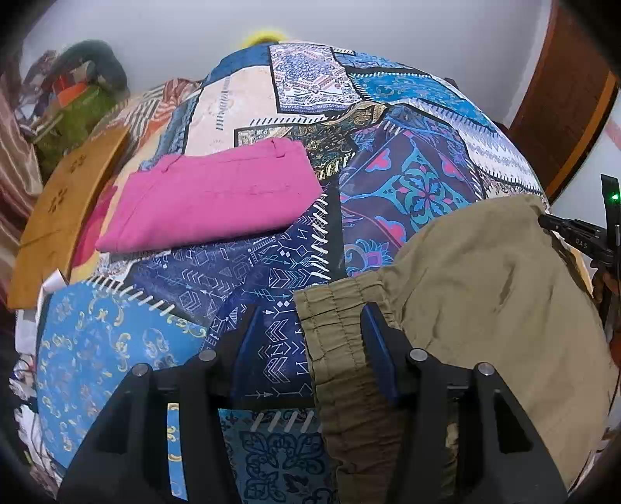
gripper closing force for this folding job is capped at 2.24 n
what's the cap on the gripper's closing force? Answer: 2.24 n
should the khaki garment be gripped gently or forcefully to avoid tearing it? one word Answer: gently
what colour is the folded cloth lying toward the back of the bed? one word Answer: pink
Of pixel [217, 365] and the patterned bedspread at pixel [271, 271], which sits deeper in the scene? Reply in plain English. Answer: Between pixel [217, 365] and the patterned bedspread at pixel [271, 271], the greater distance from the camera belongs to the patterned bedspread at pixel [271, 271].
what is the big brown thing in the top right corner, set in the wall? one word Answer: door
